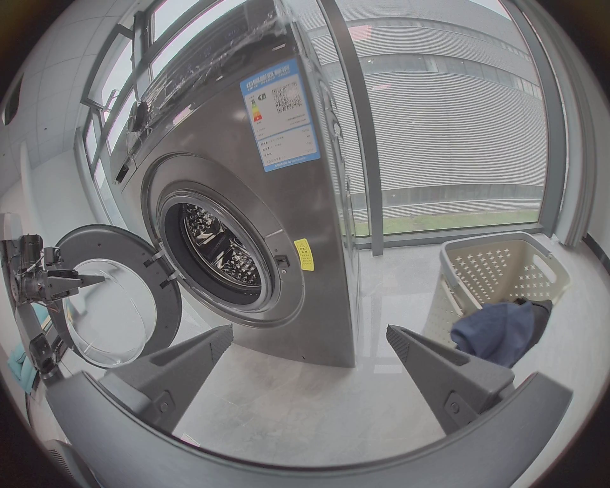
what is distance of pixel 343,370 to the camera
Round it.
18 in
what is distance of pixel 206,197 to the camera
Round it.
9 in
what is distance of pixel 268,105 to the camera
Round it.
5 in
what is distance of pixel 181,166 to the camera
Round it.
9 in
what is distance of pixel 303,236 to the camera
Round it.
9 in
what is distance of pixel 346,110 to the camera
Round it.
26 in
